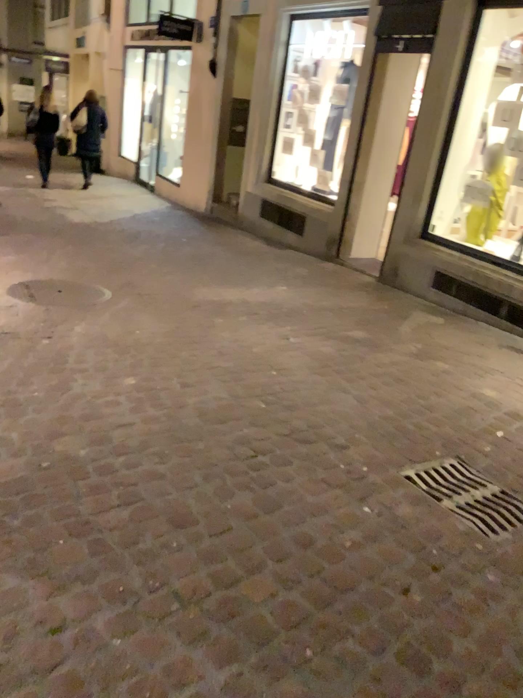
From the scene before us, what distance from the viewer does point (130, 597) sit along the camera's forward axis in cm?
163

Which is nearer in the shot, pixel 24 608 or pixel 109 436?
pixel 24 608

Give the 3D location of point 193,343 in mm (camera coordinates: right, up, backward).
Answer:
(-410, -13, -3549)

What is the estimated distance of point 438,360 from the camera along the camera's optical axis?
377 centimetres

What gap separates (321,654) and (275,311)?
10.1 ft

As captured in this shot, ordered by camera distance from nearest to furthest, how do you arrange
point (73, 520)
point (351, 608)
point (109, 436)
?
point (351, 608), point (73, 520), point (109, 436)

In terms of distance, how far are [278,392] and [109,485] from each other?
1.17 meters

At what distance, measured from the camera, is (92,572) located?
1688mm

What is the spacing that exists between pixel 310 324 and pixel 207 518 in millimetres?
2382

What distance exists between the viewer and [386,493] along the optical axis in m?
2.30

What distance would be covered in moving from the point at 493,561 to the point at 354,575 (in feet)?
1.71

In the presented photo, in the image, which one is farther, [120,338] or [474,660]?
[120,338]

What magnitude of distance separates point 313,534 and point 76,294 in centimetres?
283

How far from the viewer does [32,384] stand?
2727 mm

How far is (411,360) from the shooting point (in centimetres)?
372

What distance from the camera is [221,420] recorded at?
2.67 meters

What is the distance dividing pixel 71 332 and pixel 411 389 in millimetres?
2011

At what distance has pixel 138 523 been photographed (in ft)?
6.30

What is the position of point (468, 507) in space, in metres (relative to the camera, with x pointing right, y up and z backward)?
(0.82, -0.65, -2.28)

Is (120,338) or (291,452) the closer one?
(291,452)

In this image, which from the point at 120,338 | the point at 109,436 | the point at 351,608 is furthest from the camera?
the point at 120,338

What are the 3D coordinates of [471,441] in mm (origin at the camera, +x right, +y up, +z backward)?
(1014, -482, -2795)

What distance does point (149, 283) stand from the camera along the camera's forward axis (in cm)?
468
